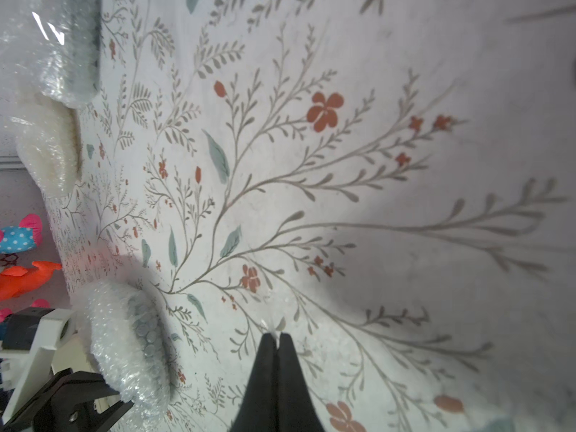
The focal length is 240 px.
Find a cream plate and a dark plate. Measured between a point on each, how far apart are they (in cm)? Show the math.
Cream plate: at (46, 150), depth ≈ 30.6 cm
Dark plate: at (78, 52), depth ≈ 20.6 cm
Gap across the image ≈ 13.4 cm
Depth gap = 30.6 - 20.6 = 10.0 cm
Total distance = √(gap across the image² + depth gap²) = √(13.4² + 10.0²) = 16.7 cm
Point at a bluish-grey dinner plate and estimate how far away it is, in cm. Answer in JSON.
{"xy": [147, 328], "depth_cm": 22.2}
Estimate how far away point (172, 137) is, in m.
0.166
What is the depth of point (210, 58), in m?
0.127
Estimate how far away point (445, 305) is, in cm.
7.6
